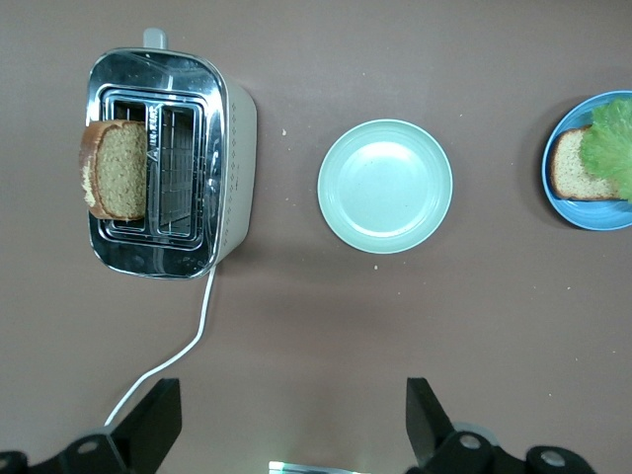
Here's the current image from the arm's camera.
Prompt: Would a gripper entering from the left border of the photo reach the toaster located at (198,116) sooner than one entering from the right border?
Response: yes

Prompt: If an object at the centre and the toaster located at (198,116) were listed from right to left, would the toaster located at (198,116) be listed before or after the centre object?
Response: after

